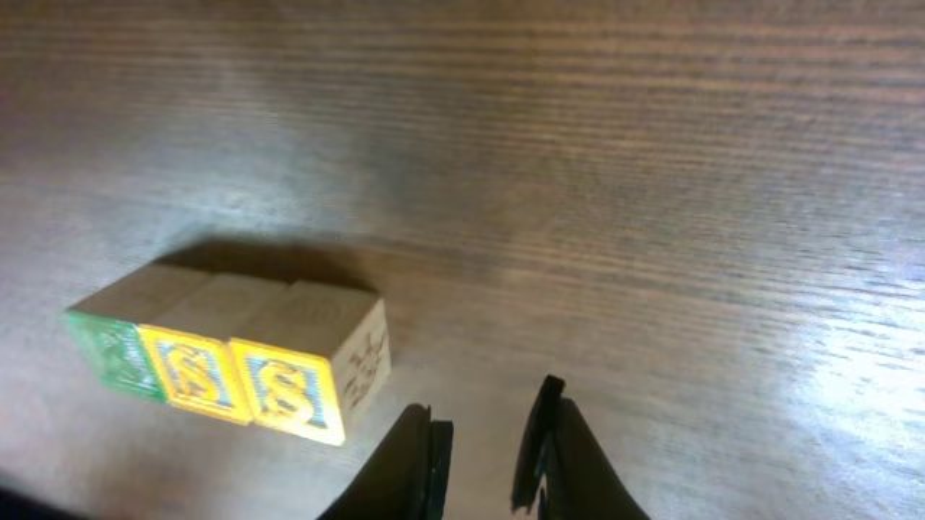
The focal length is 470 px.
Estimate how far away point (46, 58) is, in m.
0.137
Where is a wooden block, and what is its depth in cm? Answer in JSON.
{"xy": [184, 337], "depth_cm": 12.8}
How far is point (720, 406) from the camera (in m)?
0.120
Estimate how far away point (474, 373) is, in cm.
14.1
